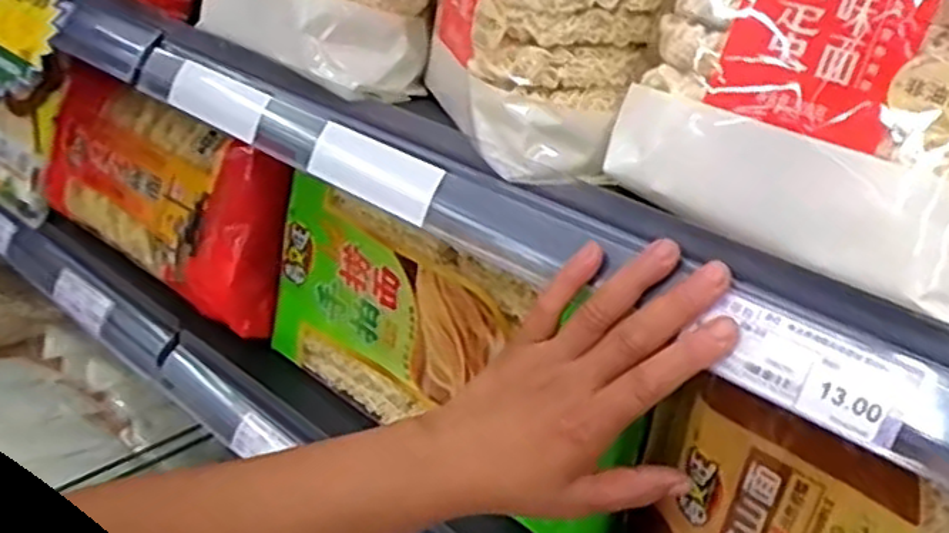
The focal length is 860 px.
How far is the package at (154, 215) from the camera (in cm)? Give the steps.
Opposite edges: (71, 62), (269, 336)
True size ≈ 31.8 cm
Size in the image = √((269 − 71)² + (336 − 62)²) = 338 px
Distance = focal length × true size / size in the image = 860 × 31.8 / 338 = 80.9 cm
